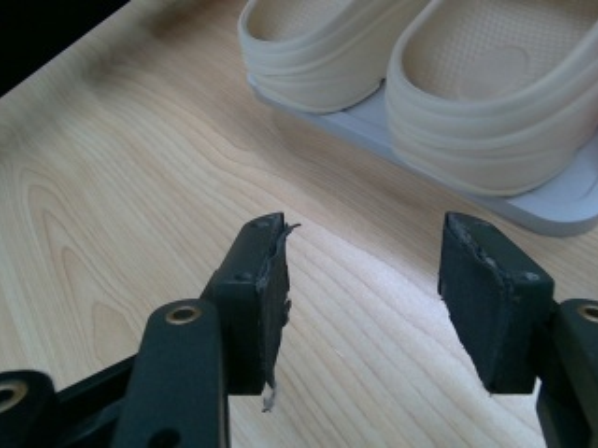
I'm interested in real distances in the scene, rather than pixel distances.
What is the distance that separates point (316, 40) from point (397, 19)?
5.2 centimetres

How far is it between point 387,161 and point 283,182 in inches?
2.48

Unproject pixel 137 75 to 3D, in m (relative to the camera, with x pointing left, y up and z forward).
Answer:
(0.142, 0.131, 0.370)

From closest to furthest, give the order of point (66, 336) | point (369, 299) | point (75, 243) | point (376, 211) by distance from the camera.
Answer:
point (369, 299)
point (376, 211)
point (66, 336)
point (75, 243)

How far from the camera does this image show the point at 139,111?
13.34 inches

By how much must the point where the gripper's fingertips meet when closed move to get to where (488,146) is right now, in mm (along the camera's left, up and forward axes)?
(-54, 36, 38)

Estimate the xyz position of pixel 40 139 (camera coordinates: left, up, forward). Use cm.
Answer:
(22.3, 7.4, 36.8)

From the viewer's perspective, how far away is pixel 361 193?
22.0cm

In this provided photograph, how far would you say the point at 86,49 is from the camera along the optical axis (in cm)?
43.3

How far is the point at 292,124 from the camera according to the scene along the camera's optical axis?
267 mm

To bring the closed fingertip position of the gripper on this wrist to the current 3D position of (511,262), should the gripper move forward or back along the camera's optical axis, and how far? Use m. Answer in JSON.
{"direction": "back", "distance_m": 0.037}

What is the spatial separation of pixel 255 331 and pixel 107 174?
0.274m

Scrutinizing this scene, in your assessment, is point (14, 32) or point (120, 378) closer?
point (120, 378)

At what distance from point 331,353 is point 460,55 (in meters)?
0.150

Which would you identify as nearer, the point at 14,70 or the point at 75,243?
the point at 75,243

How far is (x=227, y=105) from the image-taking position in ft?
0.992

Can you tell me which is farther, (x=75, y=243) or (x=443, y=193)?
(x=75, y=243)

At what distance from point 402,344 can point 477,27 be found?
152 millimetres

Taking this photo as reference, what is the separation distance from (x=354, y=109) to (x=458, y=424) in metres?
0.174

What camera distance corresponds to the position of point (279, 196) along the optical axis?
0.239 meters

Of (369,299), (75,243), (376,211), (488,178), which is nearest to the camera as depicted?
(488,178)

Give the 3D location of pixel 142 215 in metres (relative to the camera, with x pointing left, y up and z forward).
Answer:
(0.100, 0.005, 0.272)

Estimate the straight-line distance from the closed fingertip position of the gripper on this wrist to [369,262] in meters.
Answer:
0.088

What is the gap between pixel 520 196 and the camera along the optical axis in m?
0.173

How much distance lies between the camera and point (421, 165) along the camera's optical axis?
0.176 meters

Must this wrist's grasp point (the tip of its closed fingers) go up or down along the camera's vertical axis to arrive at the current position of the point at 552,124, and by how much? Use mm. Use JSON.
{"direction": "up", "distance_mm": 44}

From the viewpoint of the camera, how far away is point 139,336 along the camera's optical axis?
0.732ft
